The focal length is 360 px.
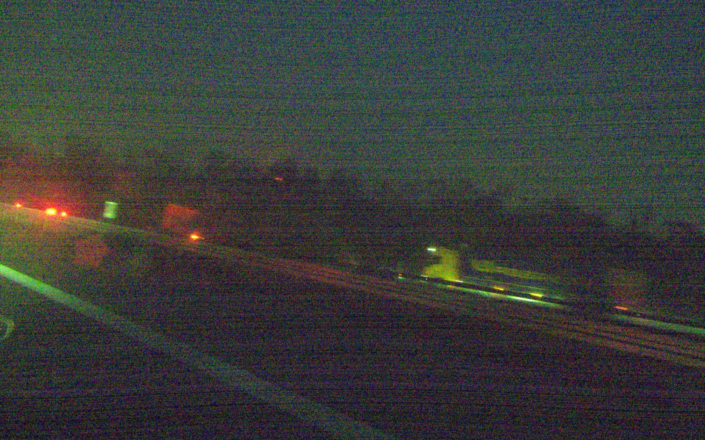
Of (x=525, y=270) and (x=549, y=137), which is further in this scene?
(x=525, y=270)

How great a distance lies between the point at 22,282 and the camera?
5.81m

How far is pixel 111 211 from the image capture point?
4792cm

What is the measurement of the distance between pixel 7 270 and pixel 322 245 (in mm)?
40934

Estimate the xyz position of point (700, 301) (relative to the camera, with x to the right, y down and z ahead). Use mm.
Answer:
(39147, 7814, 40908)

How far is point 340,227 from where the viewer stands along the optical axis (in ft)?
152

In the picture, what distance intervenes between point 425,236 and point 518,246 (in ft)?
54.9

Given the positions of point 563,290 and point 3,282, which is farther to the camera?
point 563,290

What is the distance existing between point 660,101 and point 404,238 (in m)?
49.5

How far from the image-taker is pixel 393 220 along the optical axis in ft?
152

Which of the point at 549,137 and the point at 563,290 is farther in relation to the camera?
the point at 563,290

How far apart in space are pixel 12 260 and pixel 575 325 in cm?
1016

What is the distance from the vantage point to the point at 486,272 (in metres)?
29.4

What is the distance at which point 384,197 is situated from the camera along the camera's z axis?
154ft

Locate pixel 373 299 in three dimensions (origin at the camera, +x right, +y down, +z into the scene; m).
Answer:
(0.46, 1.57, 8.54)

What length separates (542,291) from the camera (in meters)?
28.5

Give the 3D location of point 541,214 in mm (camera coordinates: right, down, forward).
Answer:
(21232, -1658, 40996)

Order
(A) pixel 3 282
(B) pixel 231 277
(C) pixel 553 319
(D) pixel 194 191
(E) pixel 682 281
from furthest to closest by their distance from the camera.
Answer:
1. (D) pixel 194 191
2. (E) pixel 682 281
3. (B) pixel 231 277
4. (A) pixel 3 282
5. (C) pixel 553 319

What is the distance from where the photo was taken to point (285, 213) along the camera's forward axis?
1857 inches

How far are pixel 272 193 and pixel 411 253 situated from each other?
22.2m

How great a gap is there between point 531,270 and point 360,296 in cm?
2536

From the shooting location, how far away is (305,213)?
49345 mm

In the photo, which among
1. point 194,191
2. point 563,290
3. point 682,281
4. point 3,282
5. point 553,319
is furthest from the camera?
point 194,191
